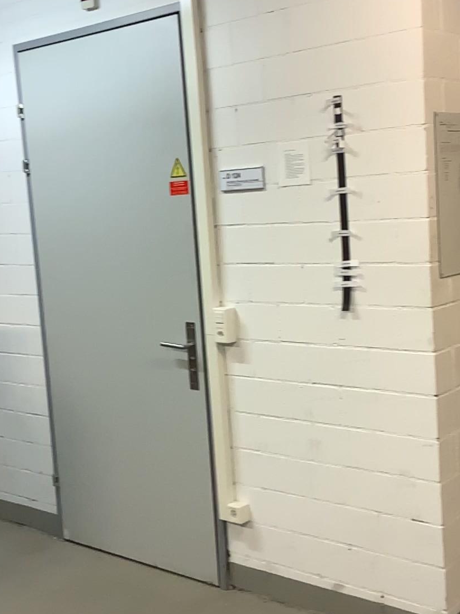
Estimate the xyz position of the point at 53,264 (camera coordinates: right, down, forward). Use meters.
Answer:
(-0.81, -0.19, 4.16)

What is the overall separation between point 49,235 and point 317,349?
1544 millimetres

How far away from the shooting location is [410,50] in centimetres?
280

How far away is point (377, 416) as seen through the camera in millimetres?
3096

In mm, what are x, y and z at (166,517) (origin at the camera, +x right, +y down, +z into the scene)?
(-270, 903, 3871)

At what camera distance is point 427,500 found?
117 inches

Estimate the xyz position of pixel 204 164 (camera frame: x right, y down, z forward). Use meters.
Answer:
(-0.10, -0.55, 3.46)

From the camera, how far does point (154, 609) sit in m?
3.53

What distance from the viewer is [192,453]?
371 centimetres

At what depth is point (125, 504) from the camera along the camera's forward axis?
4.05 meters

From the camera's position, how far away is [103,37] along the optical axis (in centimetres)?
374

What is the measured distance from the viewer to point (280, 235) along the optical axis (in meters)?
3.27

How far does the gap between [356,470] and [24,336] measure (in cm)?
192

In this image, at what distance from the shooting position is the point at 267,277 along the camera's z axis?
334cm

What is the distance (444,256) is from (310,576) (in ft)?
4.38

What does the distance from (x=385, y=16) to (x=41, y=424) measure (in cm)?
259
